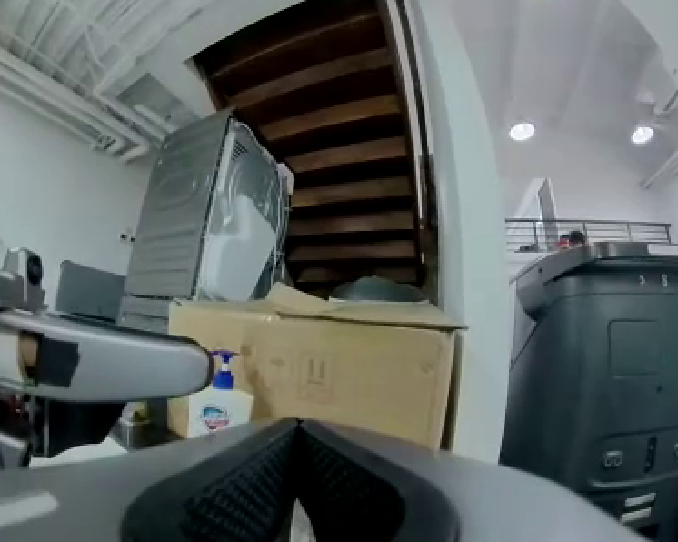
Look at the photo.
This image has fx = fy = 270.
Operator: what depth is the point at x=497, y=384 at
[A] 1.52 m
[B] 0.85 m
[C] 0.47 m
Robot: [C]
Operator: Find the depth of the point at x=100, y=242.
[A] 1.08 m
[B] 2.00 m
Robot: [B]
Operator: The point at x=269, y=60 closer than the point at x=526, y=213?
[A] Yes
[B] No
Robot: [A]
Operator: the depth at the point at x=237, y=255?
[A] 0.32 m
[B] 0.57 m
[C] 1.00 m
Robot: [C]
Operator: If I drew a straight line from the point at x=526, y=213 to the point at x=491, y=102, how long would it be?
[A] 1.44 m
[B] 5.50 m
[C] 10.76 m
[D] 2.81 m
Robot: [D]
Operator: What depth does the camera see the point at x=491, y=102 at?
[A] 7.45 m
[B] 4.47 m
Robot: [B]
